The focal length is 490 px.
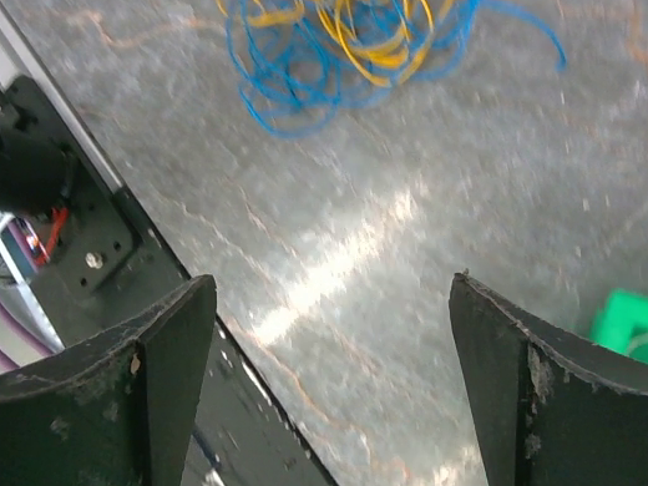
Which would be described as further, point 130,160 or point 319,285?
point 130,160

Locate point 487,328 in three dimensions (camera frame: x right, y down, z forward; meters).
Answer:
(0.039, 0.020, 0.115)

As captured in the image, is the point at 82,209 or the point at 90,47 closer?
the point at 82,209

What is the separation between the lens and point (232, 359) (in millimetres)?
332

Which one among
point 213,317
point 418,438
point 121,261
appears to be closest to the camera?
point 213,317

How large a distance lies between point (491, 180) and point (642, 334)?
123 millimetres

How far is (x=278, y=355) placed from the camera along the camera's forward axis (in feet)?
1.05

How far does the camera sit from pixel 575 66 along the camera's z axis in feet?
0.88

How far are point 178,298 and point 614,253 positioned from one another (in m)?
0.23

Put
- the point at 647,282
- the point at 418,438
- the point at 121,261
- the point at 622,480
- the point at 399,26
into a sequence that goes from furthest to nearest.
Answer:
the point at 121,261 → the point at 399,26 → the point at 418,438 → the point at 647,282 → the point at 622,480

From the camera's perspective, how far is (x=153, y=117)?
1.217ft

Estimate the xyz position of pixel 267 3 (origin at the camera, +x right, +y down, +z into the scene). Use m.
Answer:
(-0.041, -0.172, 0.343)

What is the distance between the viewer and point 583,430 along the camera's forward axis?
0.07m

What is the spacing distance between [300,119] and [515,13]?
14.8cm

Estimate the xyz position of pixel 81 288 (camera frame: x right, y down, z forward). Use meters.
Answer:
(-0.182, 0.034, 0.370)

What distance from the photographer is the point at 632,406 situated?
0.196 feet

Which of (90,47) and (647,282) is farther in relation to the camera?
(90,47)

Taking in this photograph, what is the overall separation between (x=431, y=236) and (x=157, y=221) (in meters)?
0.20

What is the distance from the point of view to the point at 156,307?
0.12m

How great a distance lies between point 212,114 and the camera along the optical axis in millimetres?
352

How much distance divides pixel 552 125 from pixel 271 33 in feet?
0.65

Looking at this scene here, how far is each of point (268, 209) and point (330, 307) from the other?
78 millimetres

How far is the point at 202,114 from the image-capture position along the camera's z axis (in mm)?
355
